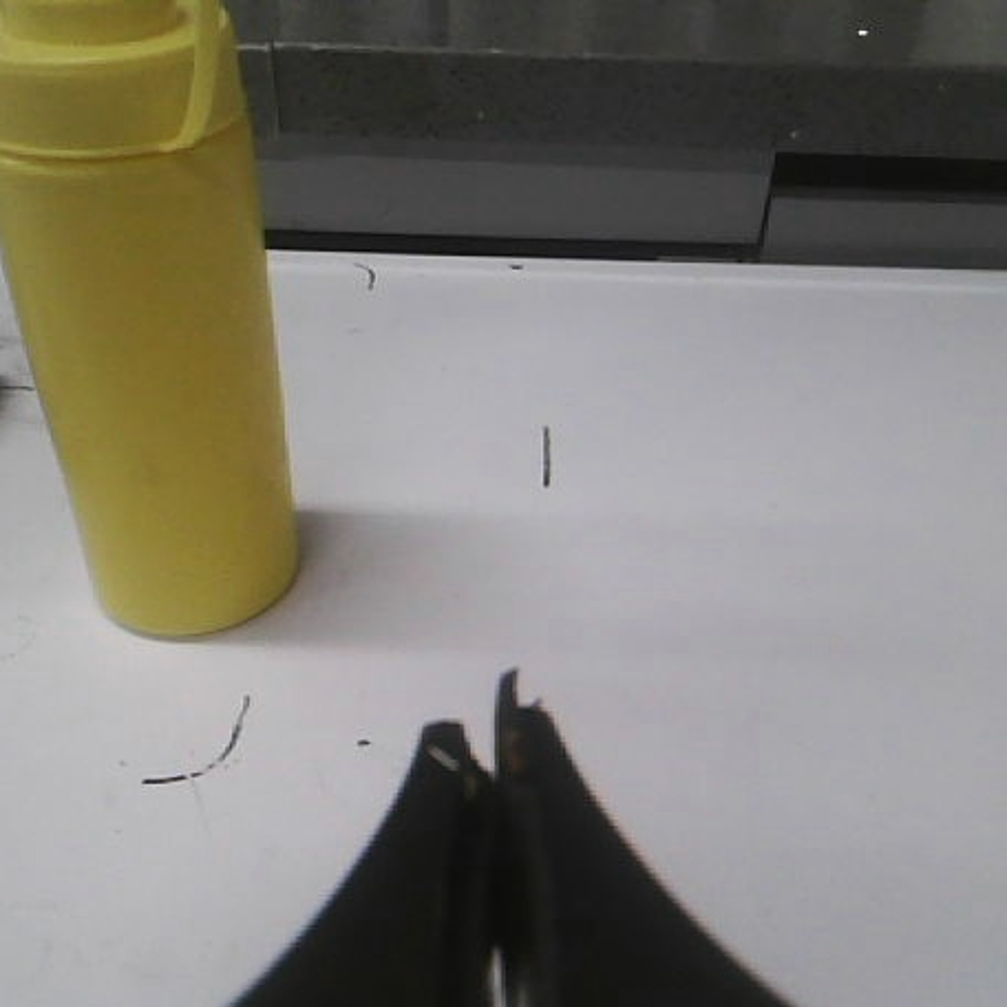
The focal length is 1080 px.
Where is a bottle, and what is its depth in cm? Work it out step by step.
Location: (135, 332)
Edge pixels: (20, 332), (270, 287)
Size in pixels = sqrt((270 - 20)**2 + (332 - 287)**2) = 254 px
Actual size ~ 6.0 cm
Depth = focal length * actual size / size in pixels = 1080 * 6.0 / 254 = 25.5 cm
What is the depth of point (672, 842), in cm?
27.0
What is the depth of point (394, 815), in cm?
9.1
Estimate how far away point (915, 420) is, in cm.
42.0
